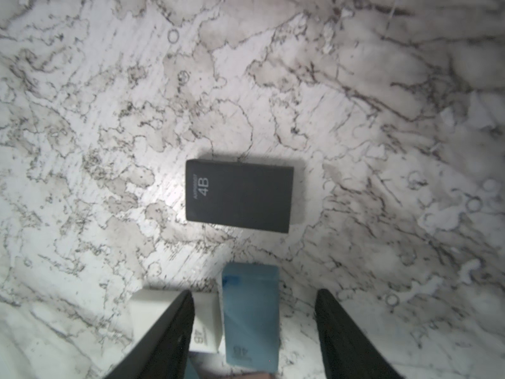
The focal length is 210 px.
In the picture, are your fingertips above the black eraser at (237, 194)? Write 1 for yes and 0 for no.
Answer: 0
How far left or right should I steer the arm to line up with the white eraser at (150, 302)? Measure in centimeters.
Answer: 5.2 cm left
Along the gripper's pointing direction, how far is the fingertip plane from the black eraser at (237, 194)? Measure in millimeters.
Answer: about 15 mm
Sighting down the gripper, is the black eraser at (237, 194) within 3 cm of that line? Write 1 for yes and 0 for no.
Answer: 0
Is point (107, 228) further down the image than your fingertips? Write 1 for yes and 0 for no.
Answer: 0
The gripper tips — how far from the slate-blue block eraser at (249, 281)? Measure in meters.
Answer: about 0.011 m
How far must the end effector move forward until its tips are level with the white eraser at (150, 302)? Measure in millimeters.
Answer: about 6 mm
